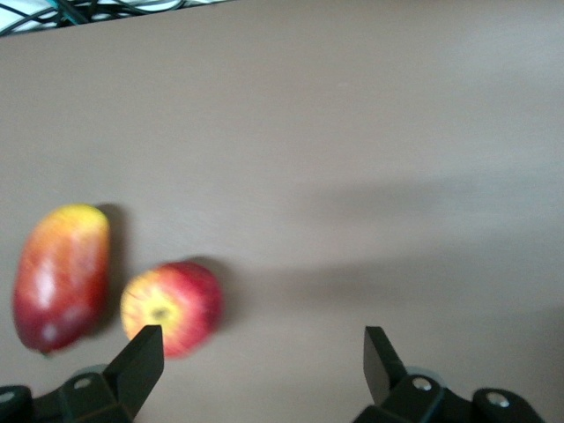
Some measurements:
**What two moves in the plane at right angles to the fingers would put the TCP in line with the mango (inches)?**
Lining up the fingers on the mango means moving them 6.2 in to the left and 0.3 in up.

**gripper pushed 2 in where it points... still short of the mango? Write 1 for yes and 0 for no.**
1

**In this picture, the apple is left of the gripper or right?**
To reach the apple, the hand has to go left.

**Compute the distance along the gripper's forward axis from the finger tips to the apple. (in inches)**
Along the tool axis, the apple sits beyond the tool tip by 2.9 in.

